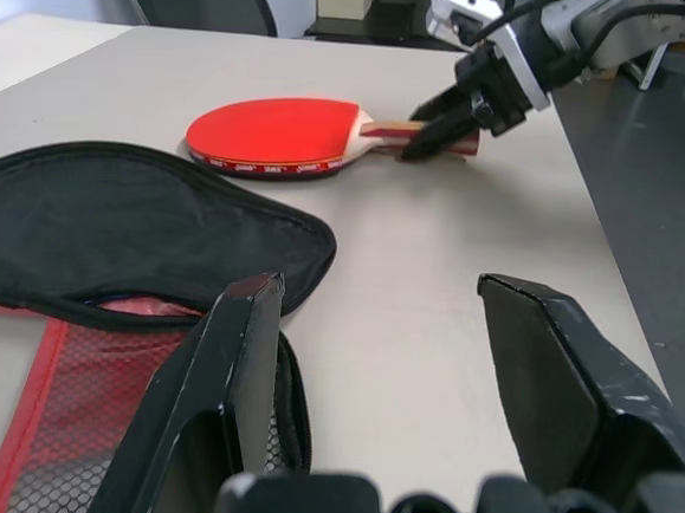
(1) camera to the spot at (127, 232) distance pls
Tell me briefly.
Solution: Estimated at 0.306 m.
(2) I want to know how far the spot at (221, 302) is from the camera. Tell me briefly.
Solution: 0.077 m, roughly.
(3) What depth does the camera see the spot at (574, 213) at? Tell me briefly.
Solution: Depth: 0.343 m.
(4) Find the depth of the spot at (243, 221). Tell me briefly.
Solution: It's about 0.320 m away.
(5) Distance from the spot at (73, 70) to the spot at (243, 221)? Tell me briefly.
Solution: My estimate is 0.406 m.
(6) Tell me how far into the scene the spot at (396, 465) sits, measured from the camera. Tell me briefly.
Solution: The spot at (396, 465) sits about 0.197 m away.
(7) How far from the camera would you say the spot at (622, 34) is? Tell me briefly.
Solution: 0.281 m or so.
